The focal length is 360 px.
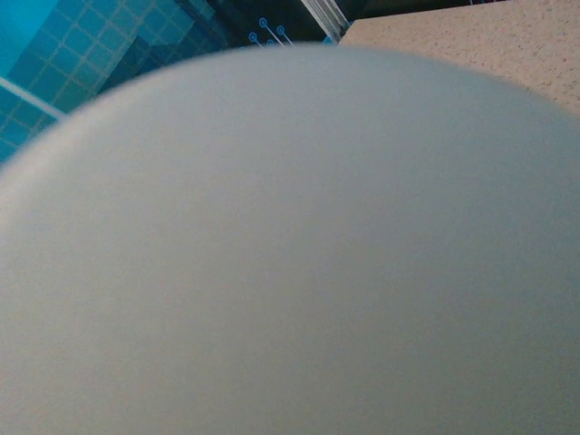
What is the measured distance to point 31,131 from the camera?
0.580 metres

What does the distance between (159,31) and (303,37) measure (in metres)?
0.311

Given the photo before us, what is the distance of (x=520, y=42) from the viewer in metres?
0.453

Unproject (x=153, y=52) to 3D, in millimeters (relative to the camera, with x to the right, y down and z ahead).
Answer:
(-249, -306, 636)

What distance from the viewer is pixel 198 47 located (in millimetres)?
675

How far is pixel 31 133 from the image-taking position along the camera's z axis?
58.0 centimetres

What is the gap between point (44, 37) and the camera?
21.66 inches

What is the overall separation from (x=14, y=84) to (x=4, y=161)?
12.4 cm

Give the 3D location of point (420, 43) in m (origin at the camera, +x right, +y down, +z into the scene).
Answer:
(0.212, -0.293, 0.579)

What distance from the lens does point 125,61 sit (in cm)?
61.8

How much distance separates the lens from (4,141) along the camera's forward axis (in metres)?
0.565

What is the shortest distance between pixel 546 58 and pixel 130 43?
0.627 meters

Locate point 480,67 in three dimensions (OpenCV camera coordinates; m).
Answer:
(0.256, -0.208, 0.475)

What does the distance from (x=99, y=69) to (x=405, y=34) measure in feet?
1.745

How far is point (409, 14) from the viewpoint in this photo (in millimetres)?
632

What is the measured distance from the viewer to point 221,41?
27.29 inches
